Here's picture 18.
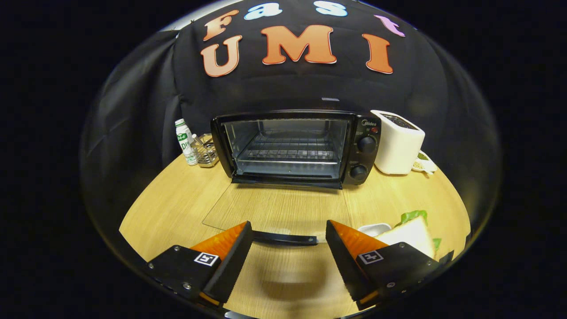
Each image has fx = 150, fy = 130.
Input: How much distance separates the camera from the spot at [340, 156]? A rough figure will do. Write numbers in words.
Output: twelve inches
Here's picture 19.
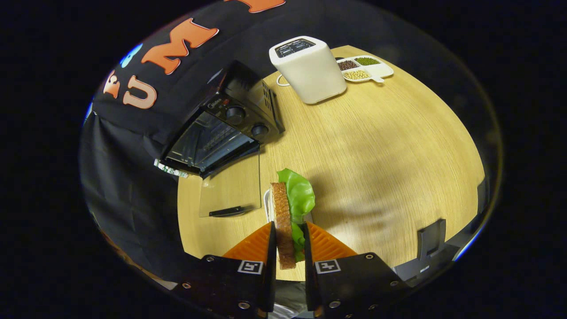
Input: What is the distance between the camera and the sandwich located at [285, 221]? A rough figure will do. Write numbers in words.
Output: five inches
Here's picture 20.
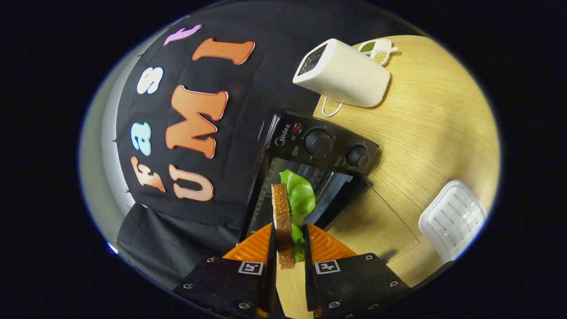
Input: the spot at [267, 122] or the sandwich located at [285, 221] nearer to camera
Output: the sandwich located at [285, 221]
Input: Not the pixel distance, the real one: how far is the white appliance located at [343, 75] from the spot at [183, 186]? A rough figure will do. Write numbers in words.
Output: thirty-seven inches
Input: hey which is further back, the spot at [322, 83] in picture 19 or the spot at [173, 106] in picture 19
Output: the spot at [173, 106] in picture 19
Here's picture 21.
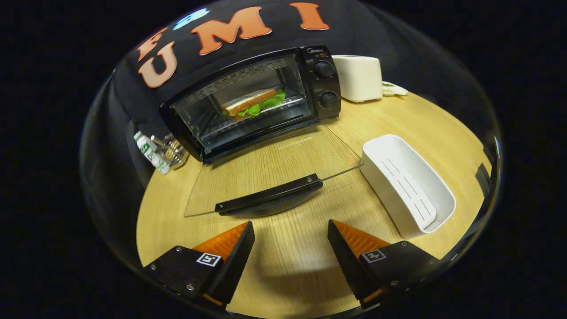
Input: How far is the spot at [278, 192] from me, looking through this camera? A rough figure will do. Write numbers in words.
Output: six inches
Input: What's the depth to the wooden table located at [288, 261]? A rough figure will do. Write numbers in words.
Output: five inches
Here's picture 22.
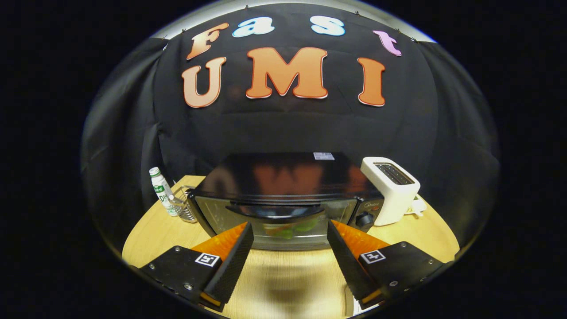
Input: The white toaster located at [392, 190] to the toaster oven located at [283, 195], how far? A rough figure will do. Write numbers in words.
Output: ten inches
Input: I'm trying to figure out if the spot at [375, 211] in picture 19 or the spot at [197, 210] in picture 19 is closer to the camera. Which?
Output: the spot at [375, 211] in picture 19
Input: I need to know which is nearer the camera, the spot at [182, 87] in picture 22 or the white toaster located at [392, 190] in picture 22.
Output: the white toaster located at [392, 190] in picture 22
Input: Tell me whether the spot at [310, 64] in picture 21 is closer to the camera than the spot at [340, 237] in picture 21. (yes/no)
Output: no
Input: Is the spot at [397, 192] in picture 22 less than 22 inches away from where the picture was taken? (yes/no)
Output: yes
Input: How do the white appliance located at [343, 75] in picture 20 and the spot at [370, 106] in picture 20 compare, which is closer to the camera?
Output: the white appliance located at [343, 75] in picture 20
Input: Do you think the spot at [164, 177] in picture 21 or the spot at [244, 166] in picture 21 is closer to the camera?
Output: the spot at [244, 166] in picture 21
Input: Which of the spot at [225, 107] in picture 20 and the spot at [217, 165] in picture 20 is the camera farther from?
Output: the spot at [217, 165] in picture 20
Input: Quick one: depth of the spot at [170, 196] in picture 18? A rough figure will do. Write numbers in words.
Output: thirteen inches
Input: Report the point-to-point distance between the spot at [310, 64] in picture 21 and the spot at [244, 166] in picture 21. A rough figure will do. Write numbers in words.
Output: ten inches
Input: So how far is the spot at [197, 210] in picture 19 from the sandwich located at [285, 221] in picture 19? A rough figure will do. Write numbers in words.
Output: twenty-one inches
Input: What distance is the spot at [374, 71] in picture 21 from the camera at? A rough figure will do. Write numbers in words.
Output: ten inches
